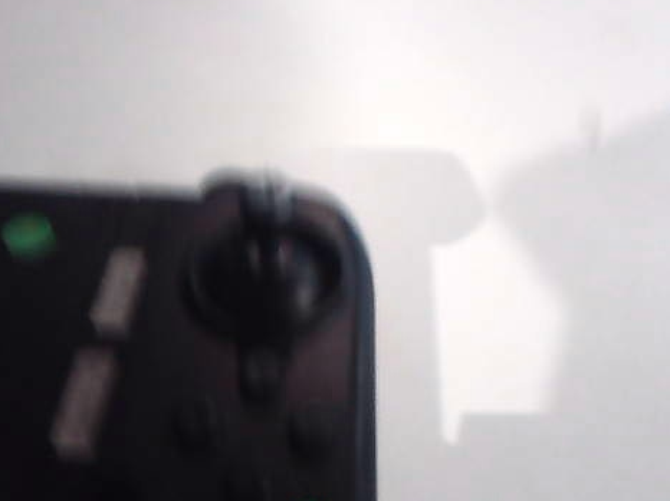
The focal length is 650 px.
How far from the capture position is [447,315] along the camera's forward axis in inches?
6.31

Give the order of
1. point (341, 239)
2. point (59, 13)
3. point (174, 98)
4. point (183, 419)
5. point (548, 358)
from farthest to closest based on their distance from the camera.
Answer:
1. point (59, 13)
2. point (174, 98)
3. point (548, 358)
4. point (341, 239)
5. point (183, 419)

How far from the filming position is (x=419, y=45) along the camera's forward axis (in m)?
0.223

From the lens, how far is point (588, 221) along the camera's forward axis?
0.180 m

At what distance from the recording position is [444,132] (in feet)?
0.651

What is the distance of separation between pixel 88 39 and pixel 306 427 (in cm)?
17.2

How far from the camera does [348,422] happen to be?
10.1 cm

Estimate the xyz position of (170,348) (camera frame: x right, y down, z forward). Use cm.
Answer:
(-2.8, 1.7, 10.9)

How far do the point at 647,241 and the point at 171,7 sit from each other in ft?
0.558

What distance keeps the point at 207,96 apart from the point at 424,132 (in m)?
0.068

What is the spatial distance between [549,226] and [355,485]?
0.351 feet

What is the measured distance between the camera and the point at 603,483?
0.450 feet

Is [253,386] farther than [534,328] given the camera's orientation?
No

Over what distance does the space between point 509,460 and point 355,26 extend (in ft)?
0.503

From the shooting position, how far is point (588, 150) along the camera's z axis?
0.196 m

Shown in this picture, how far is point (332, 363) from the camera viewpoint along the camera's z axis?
0.106 metres

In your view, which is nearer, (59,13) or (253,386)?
(253,386)

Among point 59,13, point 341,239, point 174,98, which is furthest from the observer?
point 59,13

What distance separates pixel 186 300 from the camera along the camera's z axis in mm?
113

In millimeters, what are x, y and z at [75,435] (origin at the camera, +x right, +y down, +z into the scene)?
(-43, 31, 107)

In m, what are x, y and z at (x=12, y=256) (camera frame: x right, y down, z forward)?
(-0.064, 0.001, 0.130)

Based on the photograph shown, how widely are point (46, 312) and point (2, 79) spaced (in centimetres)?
11.6

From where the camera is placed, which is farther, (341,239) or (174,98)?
(174,98)
